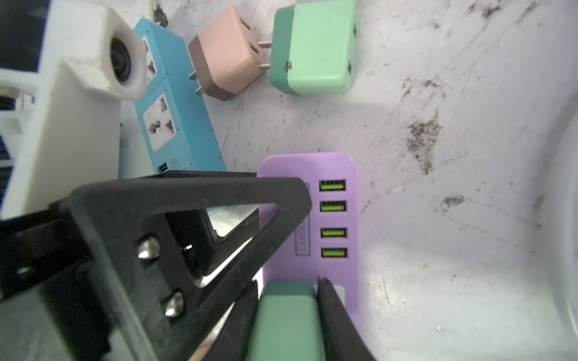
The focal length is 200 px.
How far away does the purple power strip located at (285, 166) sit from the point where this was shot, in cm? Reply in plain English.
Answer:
About 10.0 cm.
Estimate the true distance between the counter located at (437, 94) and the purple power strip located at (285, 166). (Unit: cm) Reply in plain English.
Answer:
approx 8.9 cm
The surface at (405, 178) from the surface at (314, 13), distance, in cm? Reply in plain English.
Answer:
It comes to 9.9 cm.
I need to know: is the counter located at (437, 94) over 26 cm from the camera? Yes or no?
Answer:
no
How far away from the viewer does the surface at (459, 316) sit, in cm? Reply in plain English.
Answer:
The surface at (459, 316) sits about 11.1 cm away.
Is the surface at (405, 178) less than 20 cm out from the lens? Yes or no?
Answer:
yes
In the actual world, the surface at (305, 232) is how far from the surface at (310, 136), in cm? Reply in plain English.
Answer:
It's about 6.6 cm.
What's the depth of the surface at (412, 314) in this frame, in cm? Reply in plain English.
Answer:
The camera is 12.1 cm from the surface at (412, 314).
